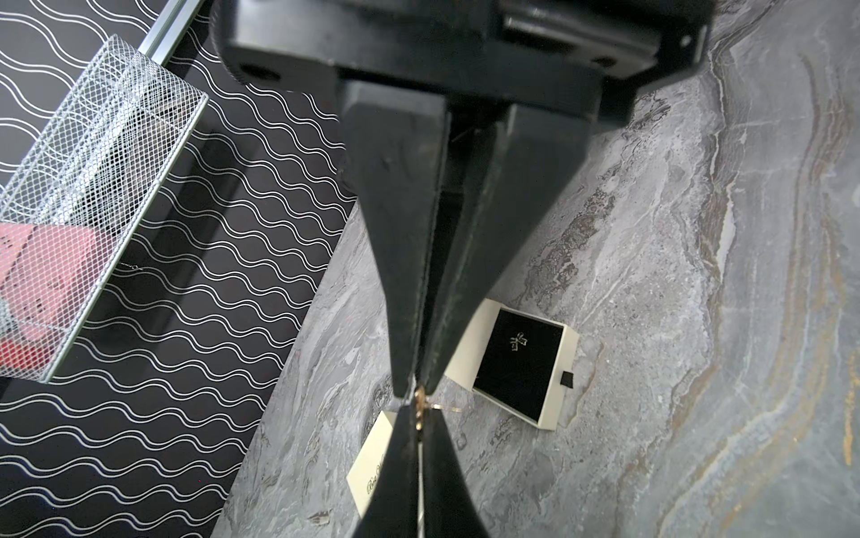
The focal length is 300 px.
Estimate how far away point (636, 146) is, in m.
0.28
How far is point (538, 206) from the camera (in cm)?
6.4
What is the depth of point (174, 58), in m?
0.49
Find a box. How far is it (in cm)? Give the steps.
Pixel: (512, 361)
Opposite edges: (498, 404), (540, 317)
Size in the image = √((540 − 498)² + (404 − 317)²) = 97 px
True size ≈ 7.5 cm
Distance from the camera = focal length × true size / size in the image = 300 × 7.5 / 97 = 23.2 cm
